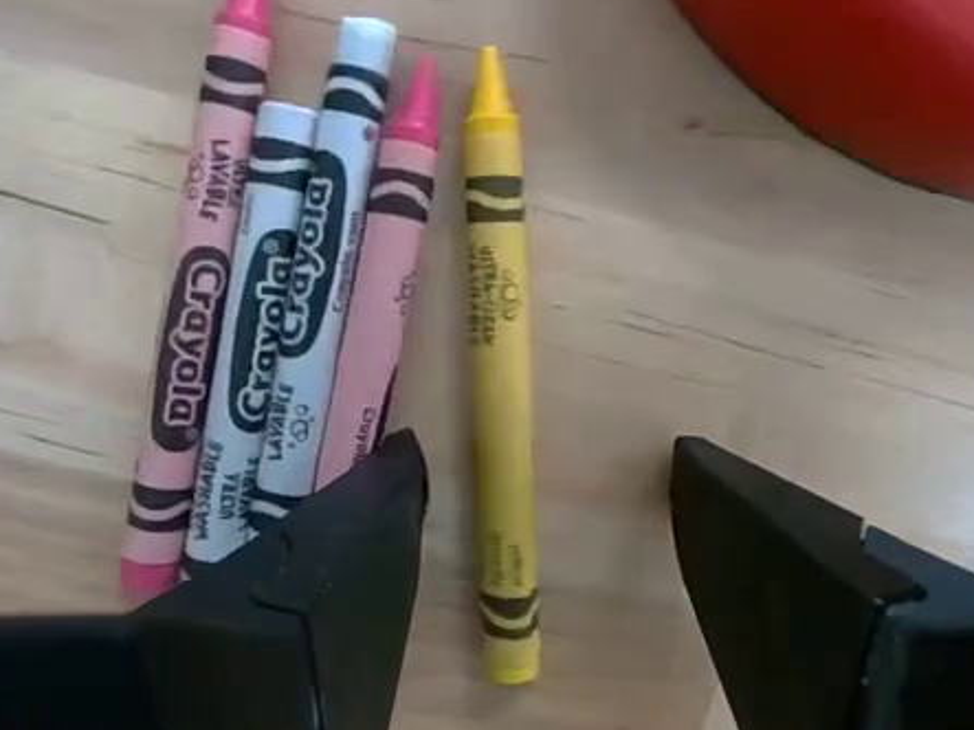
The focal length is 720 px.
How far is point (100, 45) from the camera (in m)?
0.104
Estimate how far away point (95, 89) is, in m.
0.104
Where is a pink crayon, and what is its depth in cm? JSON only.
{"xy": [236, 67], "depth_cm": 10.0}
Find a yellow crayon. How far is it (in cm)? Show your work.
Pixel: (500, 280)
Edges: (491, 47), (510, 682)
Apparent span = √((510 − 491)² + (682 − 47)²) = 635 px
Physical span ≈ 9.4 cm
Distance = focal length × physical span ÷ apparent span = 720 × 9.4 ÷ 635 = 10.7 cm
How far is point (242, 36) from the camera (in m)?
0.100
